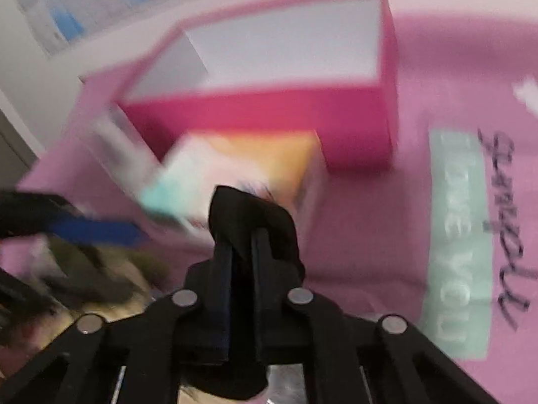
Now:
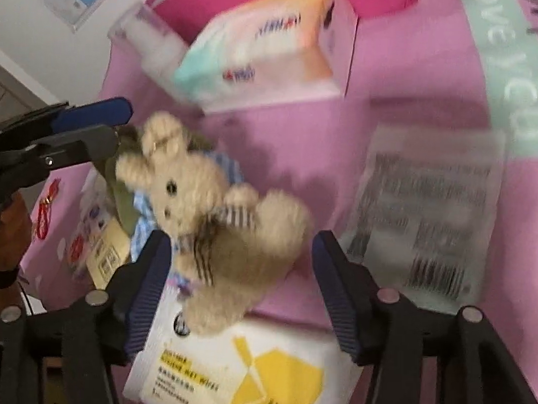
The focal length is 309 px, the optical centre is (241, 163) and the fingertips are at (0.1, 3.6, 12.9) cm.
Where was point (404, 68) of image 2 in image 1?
[359, 248]
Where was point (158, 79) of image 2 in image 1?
[122, 187]
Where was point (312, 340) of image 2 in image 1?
out of view
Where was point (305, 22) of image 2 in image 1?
[278, 199]
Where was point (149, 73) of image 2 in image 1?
[114, 180]
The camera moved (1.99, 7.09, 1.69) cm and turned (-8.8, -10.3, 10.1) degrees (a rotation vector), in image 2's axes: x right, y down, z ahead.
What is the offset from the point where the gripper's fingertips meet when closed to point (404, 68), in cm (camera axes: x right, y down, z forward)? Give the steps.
Match in image 1: (359, 248)
Lens distortion: too large to triangulate
Depth by eye ~ 16.9 cm
Right of the camera ~ 10.3 cm
Down from the camera ~ -6.0 cm
Offset = (right, down, depth) - fingertips = (10.3, -6.0, 16.9) - (0.1, 3.6, 12.9) = (10.2, -9.6, 4.0) cm
Between the fingers? no
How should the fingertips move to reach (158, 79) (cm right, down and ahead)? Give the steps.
Match in image 1: (122, 187)
Lens distortion: too large to triangulate
Depth by eye ~ 25.7 cm
Right of the camera ~ -7.3 cm
Down from the camera ~ -7.4 cm
Offset = (right, down, depth) - fingertips = (-7.3, -7.4, 25.7) - (0.1, 3.6, 12.9) = (-7.4, -11.0, 12.8) cm
Between the fingers? no
